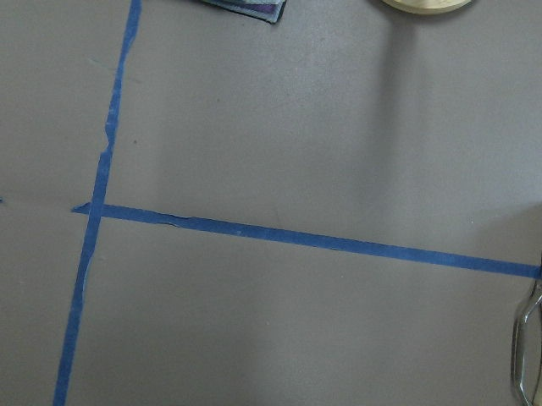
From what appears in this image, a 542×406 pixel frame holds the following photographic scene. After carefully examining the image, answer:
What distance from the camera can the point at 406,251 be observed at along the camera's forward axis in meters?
0.310

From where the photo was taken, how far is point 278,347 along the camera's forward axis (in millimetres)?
301

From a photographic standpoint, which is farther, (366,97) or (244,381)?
(366,97)

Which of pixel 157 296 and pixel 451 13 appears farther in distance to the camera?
pixel 451 13

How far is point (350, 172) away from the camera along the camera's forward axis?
0.314m

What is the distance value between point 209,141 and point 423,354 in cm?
23.6

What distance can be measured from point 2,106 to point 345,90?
0.276 meters

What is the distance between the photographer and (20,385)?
0.295 metres

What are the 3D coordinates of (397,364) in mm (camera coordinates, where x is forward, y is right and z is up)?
(302, 97, -126)

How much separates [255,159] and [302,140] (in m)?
0.041

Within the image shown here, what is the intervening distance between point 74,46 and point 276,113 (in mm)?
173

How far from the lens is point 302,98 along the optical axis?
12.54 inches

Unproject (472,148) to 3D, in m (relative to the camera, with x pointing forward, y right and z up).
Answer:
(0.318, 0.163, 0.043)

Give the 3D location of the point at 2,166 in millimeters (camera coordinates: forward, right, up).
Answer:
(309, -213, 28)

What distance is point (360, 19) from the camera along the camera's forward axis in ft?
1.068

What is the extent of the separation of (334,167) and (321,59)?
9.0 cm

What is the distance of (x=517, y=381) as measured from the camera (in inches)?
11.90

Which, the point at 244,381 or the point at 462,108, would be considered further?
the point at 462,108

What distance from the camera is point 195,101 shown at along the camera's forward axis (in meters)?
0.316

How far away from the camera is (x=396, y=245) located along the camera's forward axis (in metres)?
0.310

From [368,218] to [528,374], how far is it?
17.3 cm
